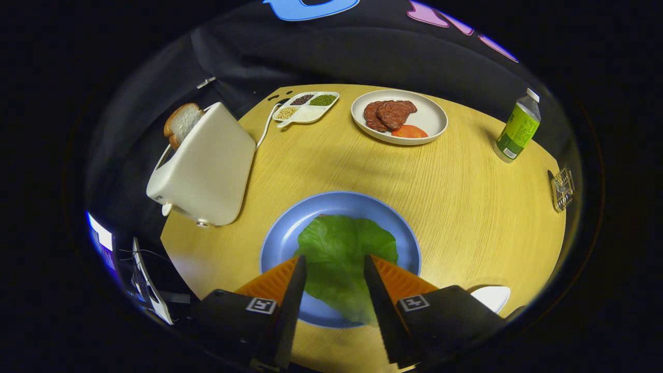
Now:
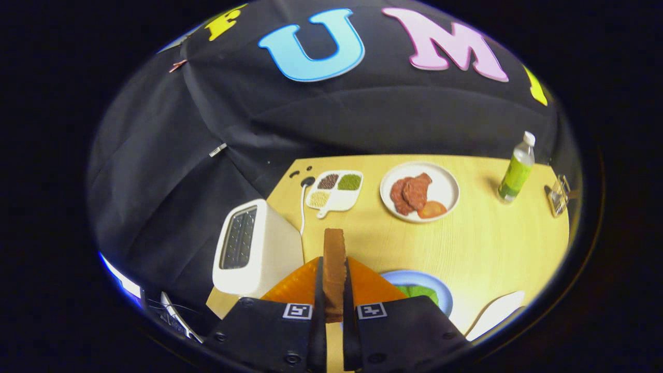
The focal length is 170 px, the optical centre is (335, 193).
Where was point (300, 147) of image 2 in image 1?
[286, 77]
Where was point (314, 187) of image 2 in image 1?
[286, 104]
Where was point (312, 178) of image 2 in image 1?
[287, 99]
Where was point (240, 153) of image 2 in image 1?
[228, 84]
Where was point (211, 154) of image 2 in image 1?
[198, 86]
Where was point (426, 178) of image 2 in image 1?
[410, 105]
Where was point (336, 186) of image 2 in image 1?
[308, 102]
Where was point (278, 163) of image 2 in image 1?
[263, 92]
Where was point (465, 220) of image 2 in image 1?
[451, 155]
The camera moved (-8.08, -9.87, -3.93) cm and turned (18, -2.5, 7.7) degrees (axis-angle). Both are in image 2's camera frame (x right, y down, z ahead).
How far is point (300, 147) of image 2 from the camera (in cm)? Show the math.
Same point in image 1: (286, 77)
Lens distortion: too large to triangulate
Depth ≈ 67.2 cm
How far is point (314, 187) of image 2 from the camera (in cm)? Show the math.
Same point in image 1: (286, 104)
Lens distortion: too large to triangulate
Depth ≈ 50.2 cm
